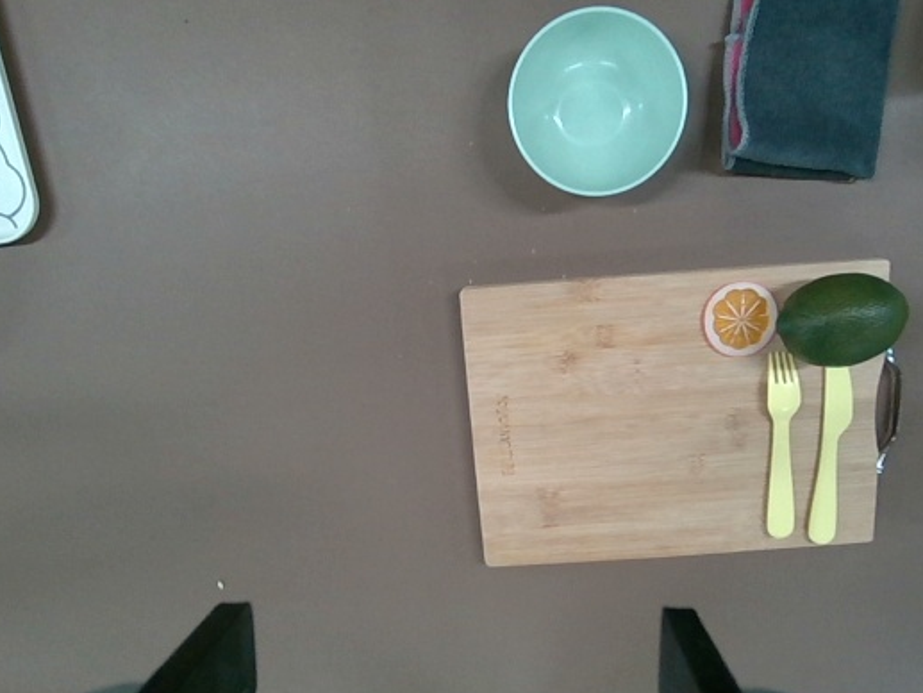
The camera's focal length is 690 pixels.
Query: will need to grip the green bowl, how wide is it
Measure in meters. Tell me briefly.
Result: The green bowl is roughly 0.119 meters across.
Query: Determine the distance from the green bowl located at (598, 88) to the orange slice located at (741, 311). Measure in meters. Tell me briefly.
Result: The green bowl located at (598, 88) and the orange slice located at (741, 311) are 0.197 meters apart.
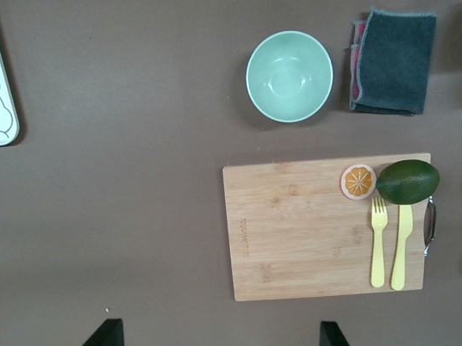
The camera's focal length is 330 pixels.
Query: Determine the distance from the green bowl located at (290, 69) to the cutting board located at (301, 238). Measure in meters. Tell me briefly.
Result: The green bowl located at (290, 69) and the cutting board located at (301, 238) are 0.267 meters apart.
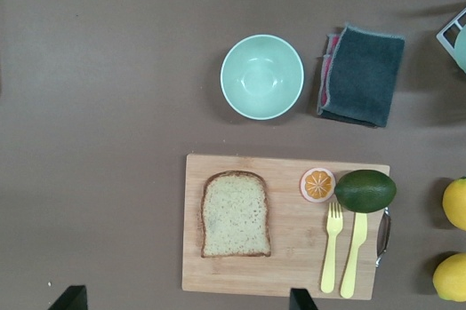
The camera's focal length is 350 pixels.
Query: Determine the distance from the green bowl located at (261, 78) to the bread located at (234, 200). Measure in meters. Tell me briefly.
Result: The green bowl located at (261, 78) and the bread located at (234, 200) are 0.199 meters apart.
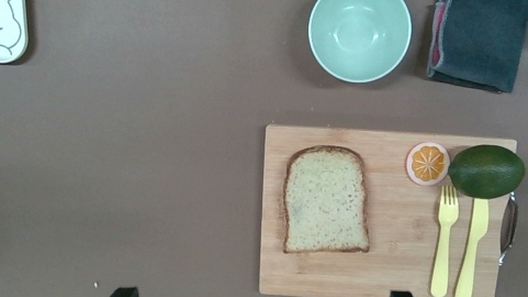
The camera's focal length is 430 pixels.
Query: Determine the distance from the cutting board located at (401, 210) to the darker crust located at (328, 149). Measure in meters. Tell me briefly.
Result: The cutting board located at (401, 210) and the darker crust located at (328, 149) are 0.129 meters apart.
